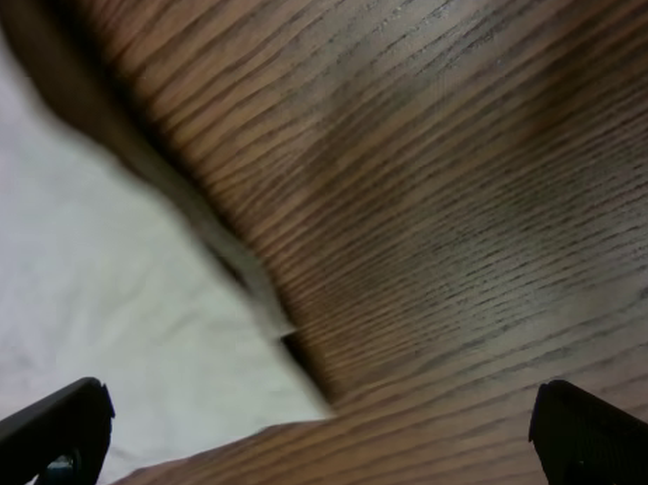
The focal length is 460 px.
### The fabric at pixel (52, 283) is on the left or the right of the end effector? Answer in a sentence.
To line up with the fabric at pixel (52, 283), the gripper must shift left.

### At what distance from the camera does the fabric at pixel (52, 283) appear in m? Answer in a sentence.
Along the camera's viewing axis, the fabric at pixel (52, 283) is 0.240 m out.

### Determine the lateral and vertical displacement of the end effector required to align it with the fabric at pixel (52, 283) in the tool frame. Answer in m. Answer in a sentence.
Aligning the claw with the fabric at pixel (52, 283) in gripper coordinates takes 0.143 m to the left and 0.051 m down.

